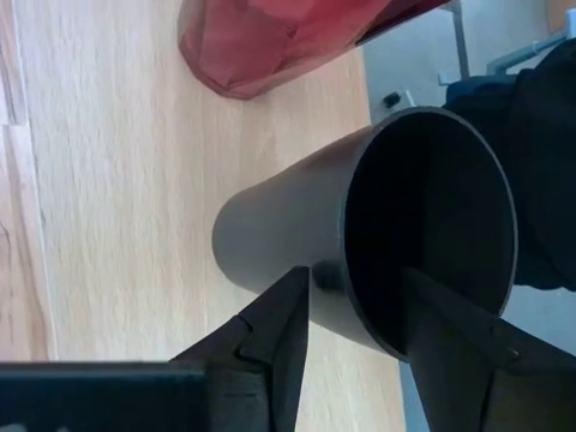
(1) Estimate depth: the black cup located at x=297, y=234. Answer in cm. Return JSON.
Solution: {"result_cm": 11.4}
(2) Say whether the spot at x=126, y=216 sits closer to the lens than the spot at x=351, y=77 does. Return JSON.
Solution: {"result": true}
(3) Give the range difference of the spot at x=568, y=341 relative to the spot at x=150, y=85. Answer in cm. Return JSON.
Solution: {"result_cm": 180.8}
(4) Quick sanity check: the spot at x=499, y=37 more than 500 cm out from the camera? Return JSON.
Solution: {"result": false}
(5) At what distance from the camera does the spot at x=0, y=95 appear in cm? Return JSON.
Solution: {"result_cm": 30.3}
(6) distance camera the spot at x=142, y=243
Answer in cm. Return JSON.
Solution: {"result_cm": 20.0}
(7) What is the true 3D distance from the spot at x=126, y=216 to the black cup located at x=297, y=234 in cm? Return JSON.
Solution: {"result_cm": 11.6}
